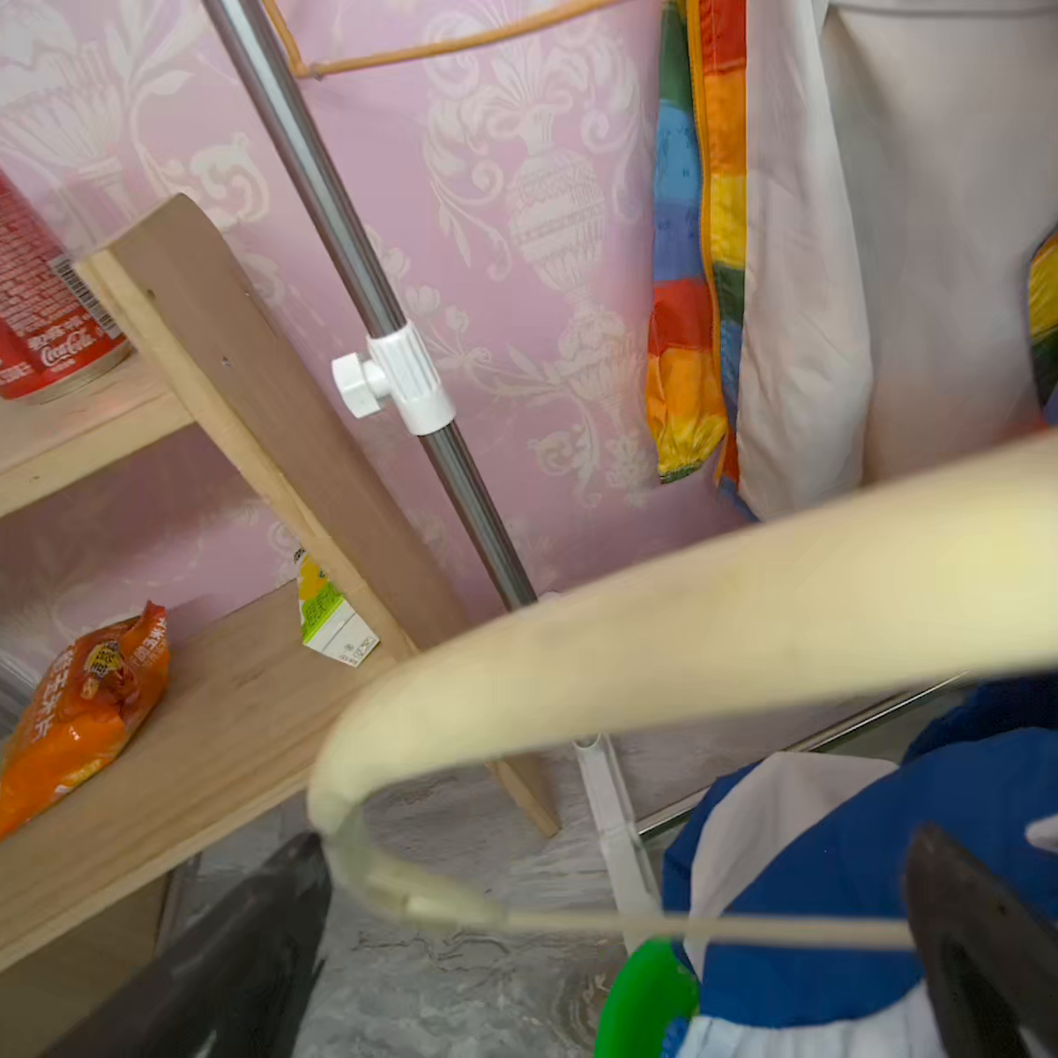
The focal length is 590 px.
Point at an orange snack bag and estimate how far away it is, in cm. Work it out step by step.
Location: (105, 681)
Endpoints: (27, 709), (105, 766)
Span in the image = sqrt((105 - 27)**2 + (766 - 709)**2) = 97 px
Actual span ~ 6.7 cm
Depth = focal length * actual span / span in the image = 590 * 6.7 / 97 = 40.8 cm
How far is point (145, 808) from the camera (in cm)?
38.5
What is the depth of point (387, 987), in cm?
46.5
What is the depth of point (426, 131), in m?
0.42
